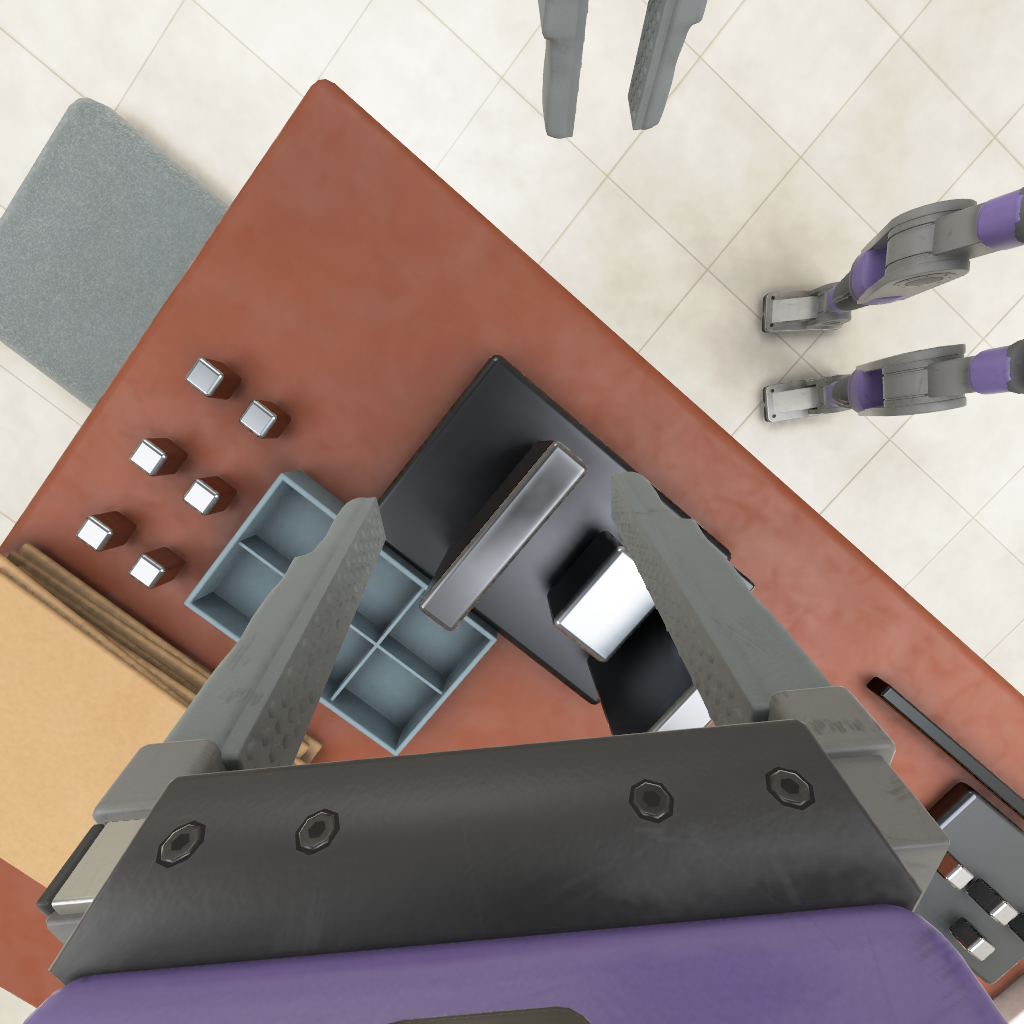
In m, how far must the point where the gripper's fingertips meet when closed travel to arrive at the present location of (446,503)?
0.222

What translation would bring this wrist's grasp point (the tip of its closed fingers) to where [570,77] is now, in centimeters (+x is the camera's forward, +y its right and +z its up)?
(0.3, 2.7, 15.4)

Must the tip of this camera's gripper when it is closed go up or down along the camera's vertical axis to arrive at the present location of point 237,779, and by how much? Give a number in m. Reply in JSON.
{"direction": "down", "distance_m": 0.035}

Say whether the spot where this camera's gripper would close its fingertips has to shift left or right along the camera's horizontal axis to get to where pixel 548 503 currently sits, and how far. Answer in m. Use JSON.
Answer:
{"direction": "right", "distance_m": 0.025}

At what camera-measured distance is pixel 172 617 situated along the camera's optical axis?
428 millimetres

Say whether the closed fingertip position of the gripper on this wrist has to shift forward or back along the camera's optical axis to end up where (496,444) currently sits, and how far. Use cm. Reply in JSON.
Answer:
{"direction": "forward", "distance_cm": 21.0}

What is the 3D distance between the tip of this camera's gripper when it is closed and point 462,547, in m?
0.108

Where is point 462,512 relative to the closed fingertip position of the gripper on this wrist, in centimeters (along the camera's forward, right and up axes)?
(21.8, -3.5, -0.2)

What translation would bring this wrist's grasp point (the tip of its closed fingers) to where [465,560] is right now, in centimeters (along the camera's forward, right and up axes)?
(8.9, -1.9, -2.8)

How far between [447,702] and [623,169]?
1150mm

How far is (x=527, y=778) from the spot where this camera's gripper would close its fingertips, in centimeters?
11.7

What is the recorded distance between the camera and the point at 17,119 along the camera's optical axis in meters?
1.023

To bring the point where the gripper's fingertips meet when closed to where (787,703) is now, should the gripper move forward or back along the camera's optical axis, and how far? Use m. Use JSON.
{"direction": "back", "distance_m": 0.096}

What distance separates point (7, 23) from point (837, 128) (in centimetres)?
177.3

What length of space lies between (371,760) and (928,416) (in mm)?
1497

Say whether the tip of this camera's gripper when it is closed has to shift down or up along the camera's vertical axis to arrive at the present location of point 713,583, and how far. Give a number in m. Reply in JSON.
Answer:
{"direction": "down", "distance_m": 0.017}

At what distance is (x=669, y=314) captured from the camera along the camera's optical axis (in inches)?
43.08

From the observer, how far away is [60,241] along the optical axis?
96.9cm

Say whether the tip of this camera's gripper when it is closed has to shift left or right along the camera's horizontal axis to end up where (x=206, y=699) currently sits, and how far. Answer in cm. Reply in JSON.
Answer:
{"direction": "left", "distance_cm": 4.9}

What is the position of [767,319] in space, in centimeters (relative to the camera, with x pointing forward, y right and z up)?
(107.4, 57.7, 43.4)
